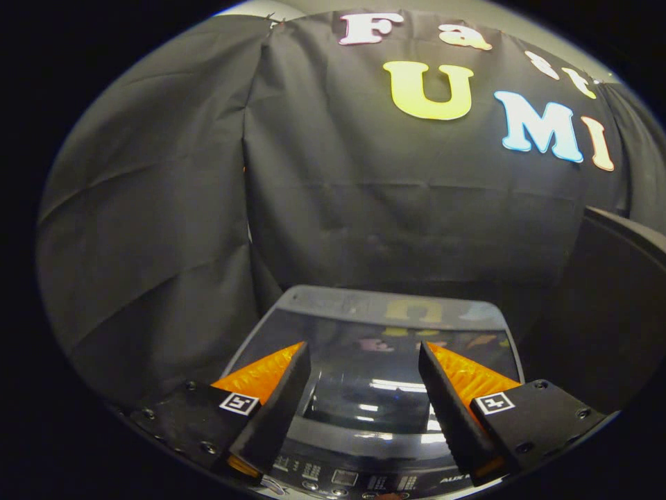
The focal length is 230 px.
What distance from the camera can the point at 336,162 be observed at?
0.67 m

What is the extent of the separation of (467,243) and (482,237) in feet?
0.20

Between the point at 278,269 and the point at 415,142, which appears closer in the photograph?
the point at 415,142

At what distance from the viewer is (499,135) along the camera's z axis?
0.52 metres

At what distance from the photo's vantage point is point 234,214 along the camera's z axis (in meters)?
0.64

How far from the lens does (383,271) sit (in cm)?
76.1

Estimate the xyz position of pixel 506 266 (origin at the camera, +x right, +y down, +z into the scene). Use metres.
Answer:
(0.627, 0.063, 0.650)

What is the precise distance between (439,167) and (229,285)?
0.79 m

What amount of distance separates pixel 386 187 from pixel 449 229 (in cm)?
26.3

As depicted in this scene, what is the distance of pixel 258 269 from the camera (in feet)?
2.50

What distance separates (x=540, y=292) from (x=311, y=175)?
3.242ft

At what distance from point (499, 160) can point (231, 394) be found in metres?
0.87

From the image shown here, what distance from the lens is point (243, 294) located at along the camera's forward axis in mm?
692

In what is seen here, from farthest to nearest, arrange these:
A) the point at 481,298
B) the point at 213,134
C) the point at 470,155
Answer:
the point at 481,298 > the point at 470,155 > the point at 213,134

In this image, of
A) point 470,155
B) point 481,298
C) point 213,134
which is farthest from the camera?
point 481,298

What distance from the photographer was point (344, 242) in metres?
0.75

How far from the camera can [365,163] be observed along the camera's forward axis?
0.67 m

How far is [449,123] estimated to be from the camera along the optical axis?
0.57 metres

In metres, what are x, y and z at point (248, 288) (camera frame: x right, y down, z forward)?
(-0.287, 0.142, 0.714)

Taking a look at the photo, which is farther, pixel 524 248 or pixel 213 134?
pixel 524 248

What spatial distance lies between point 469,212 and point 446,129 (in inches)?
13.29

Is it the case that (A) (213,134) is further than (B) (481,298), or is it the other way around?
(B) (481,298)

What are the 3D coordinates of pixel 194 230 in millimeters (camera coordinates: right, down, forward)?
(-386, -65, 543)
